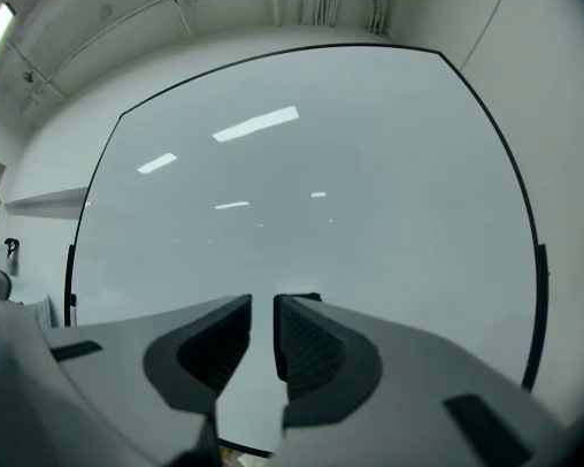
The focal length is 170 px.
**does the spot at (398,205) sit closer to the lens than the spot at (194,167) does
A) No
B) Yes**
B)

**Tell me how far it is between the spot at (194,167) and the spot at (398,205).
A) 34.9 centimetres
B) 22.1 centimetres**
A)

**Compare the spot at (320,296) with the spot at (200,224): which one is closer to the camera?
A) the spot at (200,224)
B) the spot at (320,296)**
B)

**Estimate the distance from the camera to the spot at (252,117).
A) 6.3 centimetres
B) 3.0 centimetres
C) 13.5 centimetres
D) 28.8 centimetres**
D)

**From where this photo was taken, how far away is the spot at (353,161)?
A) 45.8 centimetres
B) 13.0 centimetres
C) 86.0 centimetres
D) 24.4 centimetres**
D)

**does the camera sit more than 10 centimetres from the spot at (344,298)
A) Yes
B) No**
A)

